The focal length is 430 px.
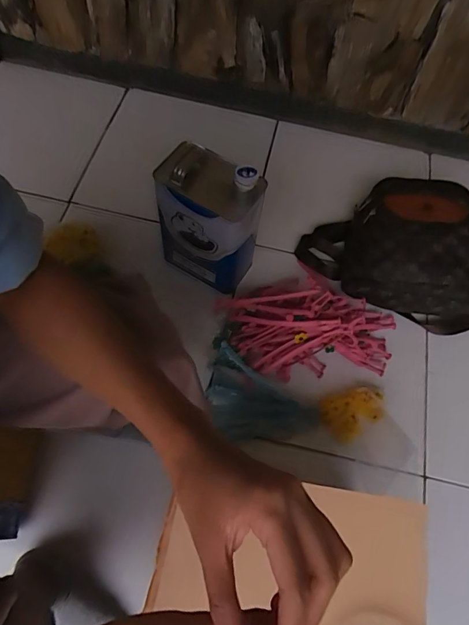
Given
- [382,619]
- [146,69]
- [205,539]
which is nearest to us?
[205,539]

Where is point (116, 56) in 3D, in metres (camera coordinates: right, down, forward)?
(-0.276, -0.602, 1.008)

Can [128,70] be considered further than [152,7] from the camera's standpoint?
Yes

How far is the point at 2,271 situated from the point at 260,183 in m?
0.461

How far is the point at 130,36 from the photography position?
0.966 m

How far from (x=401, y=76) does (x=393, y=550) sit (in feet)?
2.998

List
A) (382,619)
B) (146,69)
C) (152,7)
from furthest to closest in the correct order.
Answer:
(146,69)
(152,7)
(382,619)

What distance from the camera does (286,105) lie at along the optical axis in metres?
1.019

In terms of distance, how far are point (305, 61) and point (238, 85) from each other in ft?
0.535

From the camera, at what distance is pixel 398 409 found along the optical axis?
2.566 feet

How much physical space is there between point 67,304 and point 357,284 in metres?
0.603

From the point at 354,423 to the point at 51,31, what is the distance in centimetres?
107.3

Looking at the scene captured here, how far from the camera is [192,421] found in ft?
0.958

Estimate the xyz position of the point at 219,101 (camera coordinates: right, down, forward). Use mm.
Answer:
(-35, -515, 1044)

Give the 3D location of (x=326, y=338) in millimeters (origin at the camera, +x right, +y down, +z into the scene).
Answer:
(164, 47, 766)

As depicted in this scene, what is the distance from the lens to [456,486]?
73.4 centimetres

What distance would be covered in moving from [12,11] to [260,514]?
46.47 inches

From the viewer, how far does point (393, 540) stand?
0.469 meters

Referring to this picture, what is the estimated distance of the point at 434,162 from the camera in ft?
3.519

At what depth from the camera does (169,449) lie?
277 millimetres

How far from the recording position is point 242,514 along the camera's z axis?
0.230m

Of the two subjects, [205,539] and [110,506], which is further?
[110,506]

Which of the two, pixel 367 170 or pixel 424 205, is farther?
pixel 367 170
